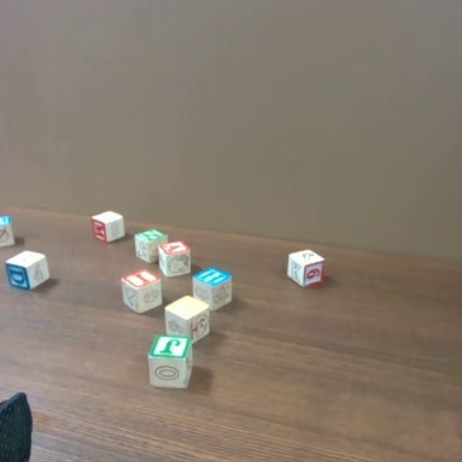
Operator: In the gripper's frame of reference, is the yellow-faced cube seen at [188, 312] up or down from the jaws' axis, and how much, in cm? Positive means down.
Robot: 14.8
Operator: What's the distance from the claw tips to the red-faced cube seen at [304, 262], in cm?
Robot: 42.7
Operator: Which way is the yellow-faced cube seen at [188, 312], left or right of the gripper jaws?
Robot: left
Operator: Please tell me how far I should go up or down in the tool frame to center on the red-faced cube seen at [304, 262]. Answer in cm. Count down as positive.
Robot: 15.1
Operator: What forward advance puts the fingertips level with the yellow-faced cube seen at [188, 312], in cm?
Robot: 28.4
